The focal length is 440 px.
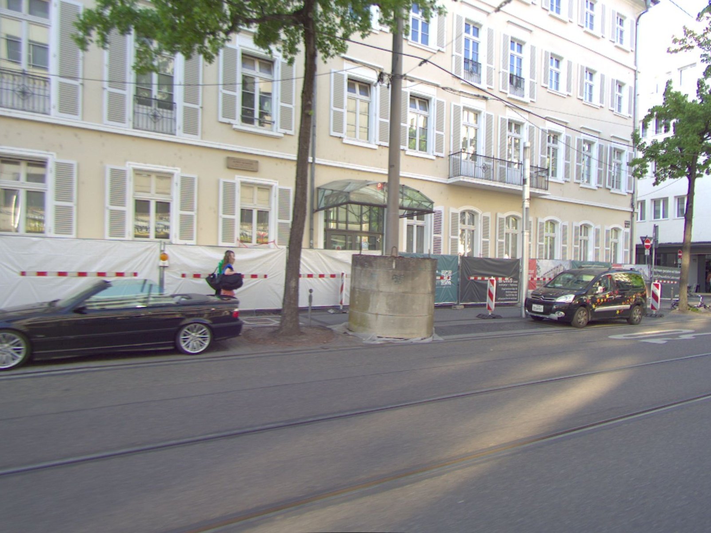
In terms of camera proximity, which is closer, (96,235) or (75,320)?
(75,320)

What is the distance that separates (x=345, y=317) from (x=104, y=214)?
22.6 ft

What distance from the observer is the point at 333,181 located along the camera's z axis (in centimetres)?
1497

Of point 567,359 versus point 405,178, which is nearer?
point 567,359

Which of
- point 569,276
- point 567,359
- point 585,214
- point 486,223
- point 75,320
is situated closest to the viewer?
point 75,320

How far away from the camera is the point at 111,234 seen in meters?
11.7

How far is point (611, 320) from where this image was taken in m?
14.3

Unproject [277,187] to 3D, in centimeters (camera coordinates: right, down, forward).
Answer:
(-248, -242, 1398)

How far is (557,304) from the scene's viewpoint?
1297cm

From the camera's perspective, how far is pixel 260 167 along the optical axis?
45.2ft

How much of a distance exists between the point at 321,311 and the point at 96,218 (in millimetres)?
6656

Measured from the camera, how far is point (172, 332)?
7.83 metres

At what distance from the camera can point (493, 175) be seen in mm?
18832

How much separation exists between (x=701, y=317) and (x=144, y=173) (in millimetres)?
18719

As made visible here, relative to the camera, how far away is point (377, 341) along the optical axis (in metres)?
9.34

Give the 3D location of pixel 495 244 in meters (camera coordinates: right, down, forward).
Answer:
(6.07, -0.94, 18.93)

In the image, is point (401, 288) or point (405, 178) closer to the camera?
point (401, 288)

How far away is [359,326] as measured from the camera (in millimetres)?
10427

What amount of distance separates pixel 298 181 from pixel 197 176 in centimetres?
471

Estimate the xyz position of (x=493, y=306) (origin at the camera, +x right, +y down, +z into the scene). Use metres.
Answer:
(5.30, 1.47, 16.74)

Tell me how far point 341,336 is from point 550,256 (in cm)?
1370

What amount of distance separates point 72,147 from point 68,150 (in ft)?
0.39

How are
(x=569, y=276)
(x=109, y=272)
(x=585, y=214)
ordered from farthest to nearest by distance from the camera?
(x=585, y=214) > (x=569, y=276) > (x=109, y=272)
